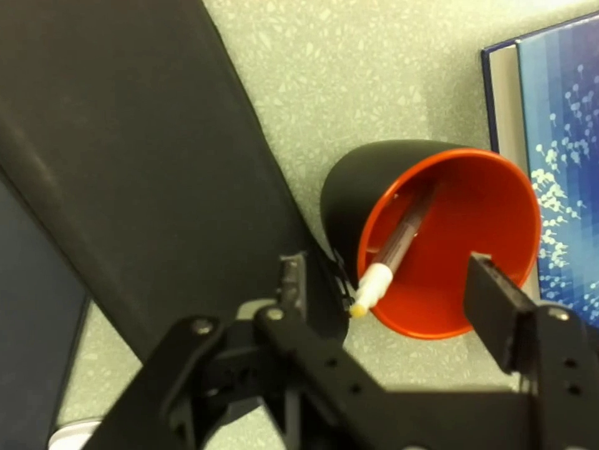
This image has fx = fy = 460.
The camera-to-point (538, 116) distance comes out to 24.4 cm.
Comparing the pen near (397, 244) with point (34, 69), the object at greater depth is the pen near (397, 244).
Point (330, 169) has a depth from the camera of 26.0 cm.
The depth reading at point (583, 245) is 27.8 cm.
